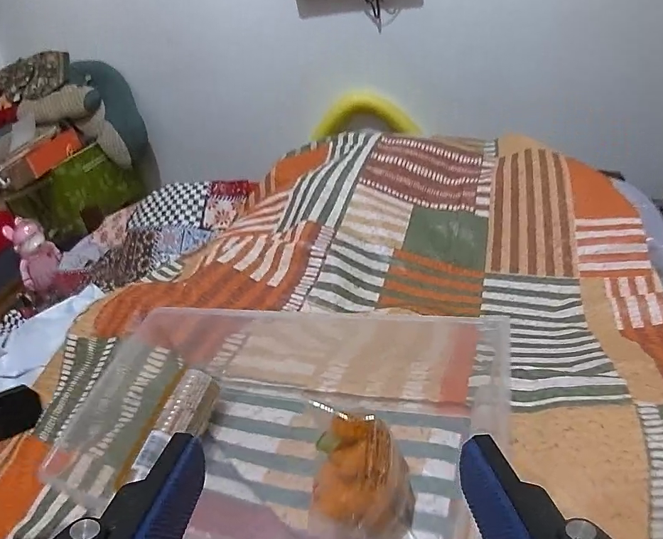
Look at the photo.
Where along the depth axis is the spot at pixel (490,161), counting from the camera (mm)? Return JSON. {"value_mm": 692}
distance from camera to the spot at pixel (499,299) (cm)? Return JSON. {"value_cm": 48}
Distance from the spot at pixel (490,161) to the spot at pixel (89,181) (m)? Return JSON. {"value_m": 1.40}
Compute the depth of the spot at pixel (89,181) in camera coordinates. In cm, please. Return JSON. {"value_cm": 145}
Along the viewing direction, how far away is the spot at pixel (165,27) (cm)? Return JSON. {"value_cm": 142}
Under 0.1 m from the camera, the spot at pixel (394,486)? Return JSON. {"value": false}
